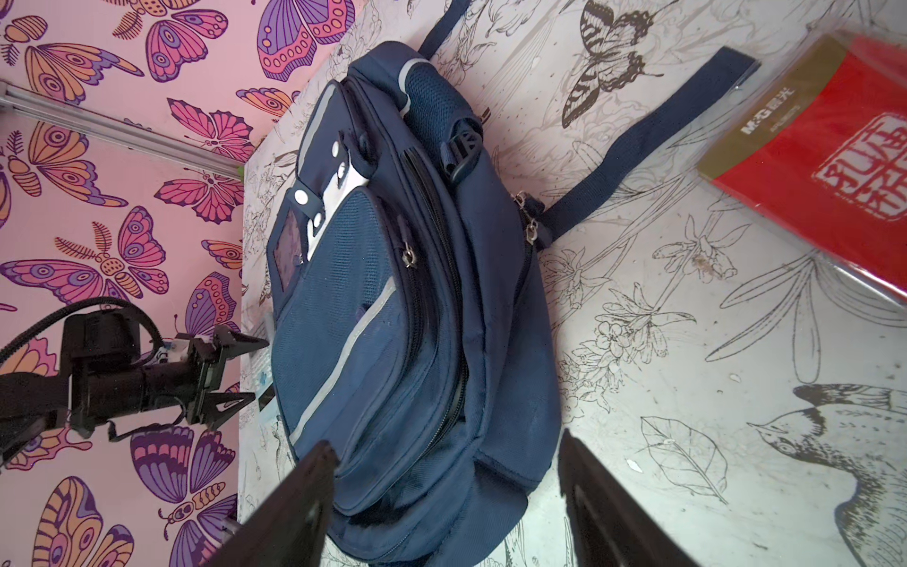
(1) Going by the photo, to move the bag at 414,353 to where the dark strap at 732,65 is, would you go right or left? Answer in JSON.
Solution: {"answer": "right"}
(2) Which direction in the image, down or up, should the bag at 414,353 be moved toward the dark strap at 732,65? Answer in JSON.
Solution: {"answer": "up"}
